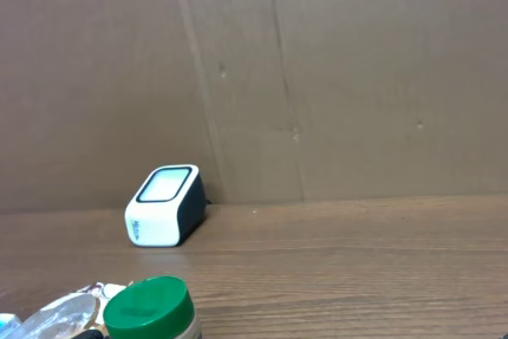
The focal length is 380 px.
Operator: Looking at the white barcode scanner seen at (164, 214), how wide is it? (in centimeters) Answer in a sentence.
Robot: It measures about 11.5 cm.
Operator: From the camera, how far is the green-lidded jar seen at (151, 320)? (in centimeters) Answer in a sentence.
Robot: The depth is 28.3 cm.
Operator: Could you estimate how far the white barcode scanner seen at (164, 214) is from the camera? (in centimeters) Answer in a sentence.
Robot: It's roughly 55.5 cm from the lens.
